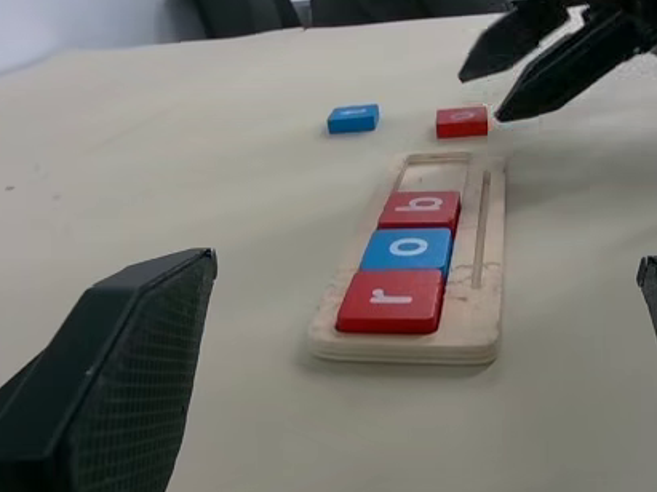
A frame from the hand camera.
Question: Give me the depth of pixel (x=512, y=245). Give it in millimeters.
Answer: Around 247 millimeters.

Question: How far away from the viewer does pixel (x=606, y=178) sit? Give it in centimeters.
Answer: I'd say 28.4 centimeters.

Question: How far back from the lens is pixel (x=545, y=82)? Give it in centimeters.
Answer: I'd say 28.9 centimeters.

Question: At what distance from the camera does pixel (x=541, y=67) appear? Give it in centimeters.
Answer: I'd estimate 28.9 centimeters.

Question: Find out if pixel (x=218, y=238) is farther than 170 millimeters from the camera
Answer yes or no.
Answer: Yes

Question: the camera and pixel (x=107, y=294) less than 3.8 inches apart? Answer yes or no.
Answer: Yes

